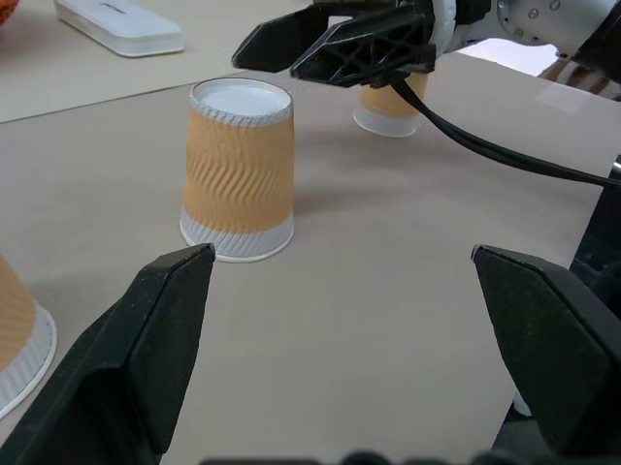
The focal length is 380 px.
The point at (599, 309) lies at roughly 6.6 cm from the camera.
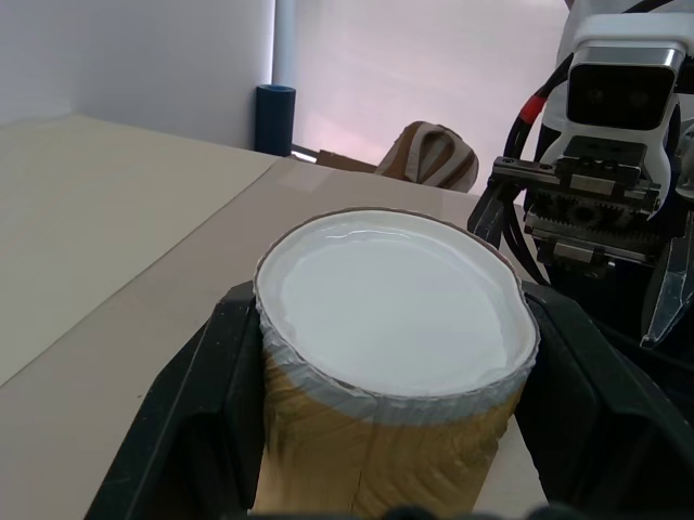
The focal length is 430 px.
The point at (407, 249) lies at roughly 9.9 cm from the camera.
